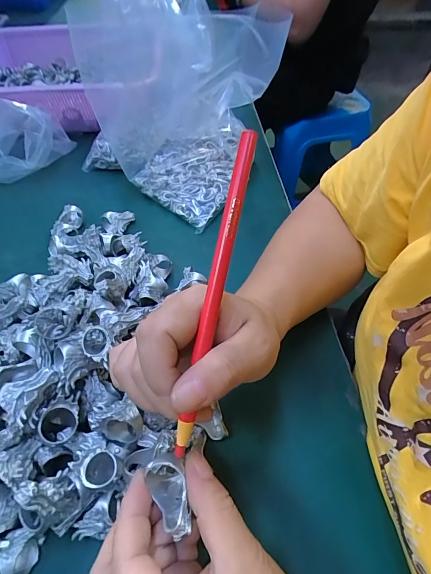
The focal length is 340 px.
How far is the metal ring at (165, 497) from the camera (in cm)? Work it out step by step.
Edge pixels: (162, 453), (175, 541)
Actual span across the view ≈ 4.7 cm
Apparent span = √((175 - 162)² + (541 - 453)²) = 89 px
Distance = focal length · actual span / apparent span = 340 · 4.7 / 89 = 18.0 cm
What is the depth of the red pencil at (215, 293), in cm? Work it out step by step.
Edge pixels: (251, 129), (177, 457)
Actual span across the view ≈ 17.4 cm
Apparent span = √((251 - 177)² + (457 - 129)²) = 336 px
Distance = focal length · actual span / apparent span = 340 · 17.4 / 336 = 17.6 cm
